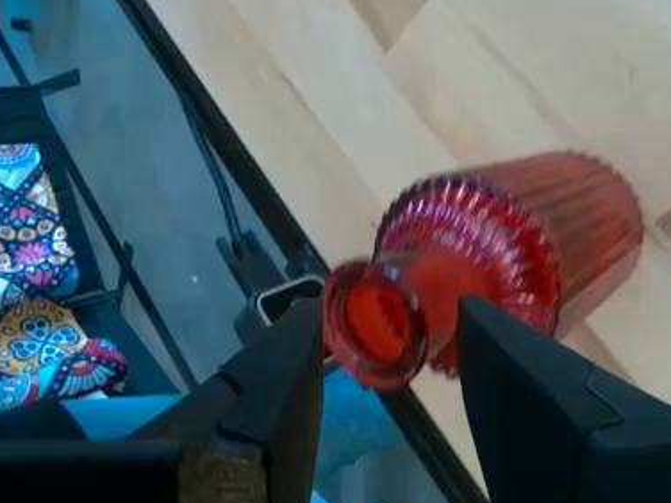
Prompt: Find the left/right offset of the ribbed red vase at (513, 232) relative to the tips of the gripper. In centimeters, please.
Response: right 3.3

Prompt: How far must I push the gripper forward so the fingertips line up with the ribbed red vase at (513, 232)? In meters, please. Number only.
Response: 0.036

